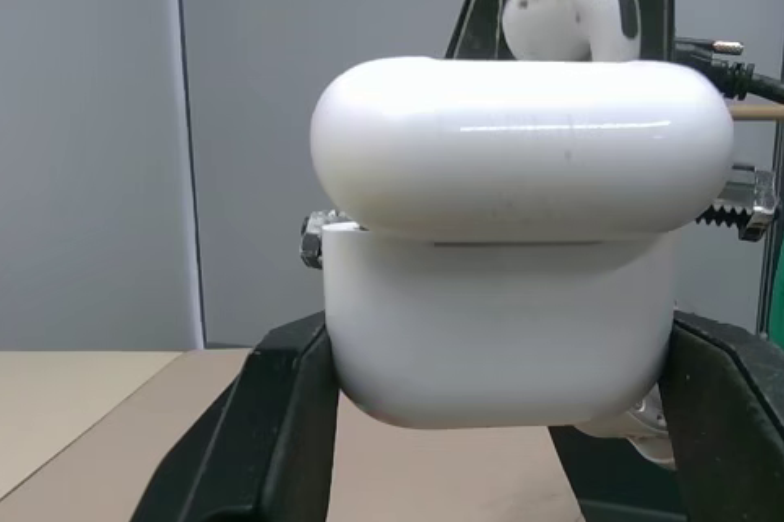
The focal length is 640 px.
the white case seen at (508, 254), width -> ~46 mm
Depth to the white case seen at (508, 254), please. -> ~80 mm
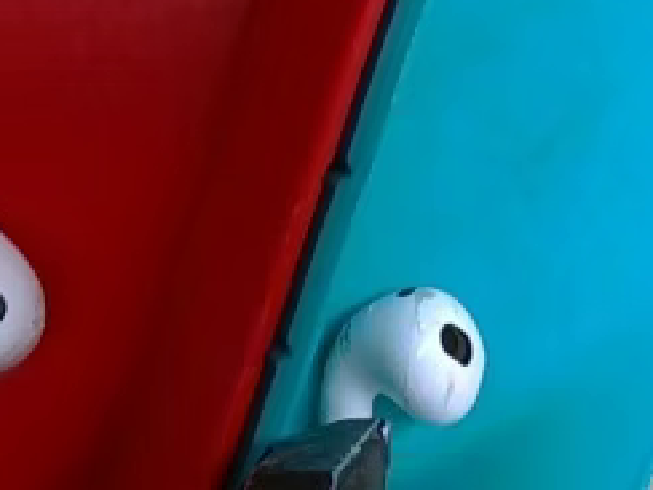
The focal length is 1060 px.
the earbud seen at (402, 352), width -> ~17 mm
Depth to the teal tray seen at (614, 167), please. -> ~130 mm
